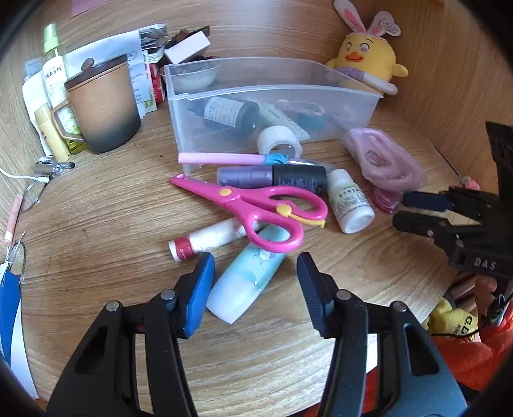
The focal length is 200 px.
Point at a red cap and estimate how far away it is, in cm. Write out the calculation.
Position in the image: (183, 248)
Endpoints: (177, 238), (185, 259)
Span in the image = sqrt((185 - 177)**2 + (259 - 238)**2) = 22 px
Actual span ~ 1.4 cm
Depth = focal length * actual span / span in the image = 200 * 1.4 / 22 = 12.7 cm
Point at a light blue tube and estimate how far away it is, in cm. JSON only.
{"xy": [246, 278], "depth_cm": 10.9}
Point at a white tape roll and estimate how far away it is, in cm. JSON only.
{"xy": [279, 141], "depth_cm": 16.1}
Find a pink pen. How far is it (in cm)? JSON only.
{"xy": [224, 157], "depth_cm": 15.7}
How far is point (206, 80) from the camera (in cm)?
24.4
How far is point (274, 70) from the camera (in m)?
0.267
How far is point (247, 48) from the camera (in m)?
0.316
